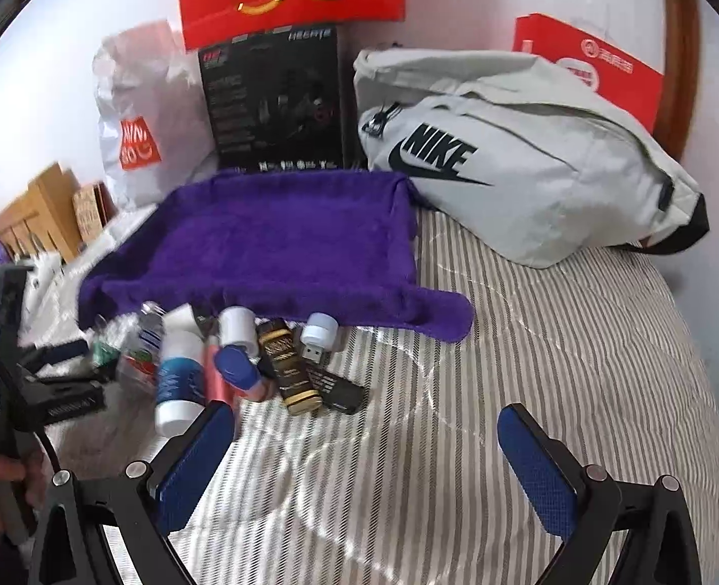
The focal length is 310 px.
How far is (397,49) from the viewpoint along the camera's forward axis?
0.306 meters

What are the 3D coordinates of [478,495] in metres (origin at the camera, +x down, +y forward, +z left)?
(0.119, 0.145, -0.070)

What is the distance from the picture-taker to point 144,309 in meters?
0.229

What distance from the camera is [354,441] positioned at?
176mm

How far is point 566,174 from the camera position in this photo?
8.01 inches

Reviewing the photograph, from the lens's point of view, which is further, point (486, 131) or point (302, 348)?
point (486, 131)

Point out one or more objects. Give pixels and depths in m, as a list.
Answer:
- black box (279,97): 0.364 m
- bed (536,375): 0.200 m

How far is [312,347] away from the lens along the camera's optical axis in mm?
223

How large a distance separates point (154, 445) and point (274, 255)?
208 mm

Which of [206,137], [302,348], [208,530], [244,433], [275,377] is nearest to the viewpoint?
[208,530]

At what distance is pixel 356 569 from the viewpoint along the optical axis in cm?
11.8

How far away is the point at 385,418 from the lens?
187 mm

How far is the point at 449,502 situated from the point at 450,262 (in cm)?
21.5

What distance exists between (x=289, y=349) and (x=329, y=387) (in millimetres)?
38

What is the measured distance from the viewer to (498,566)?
0.111 meters

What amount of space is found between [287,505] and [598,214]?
1.076ft

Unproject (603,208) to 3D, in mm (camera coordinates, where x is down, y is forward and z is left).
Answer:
(-78, 203, -213)

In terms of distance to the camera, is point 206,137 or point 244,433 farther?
point 206,137
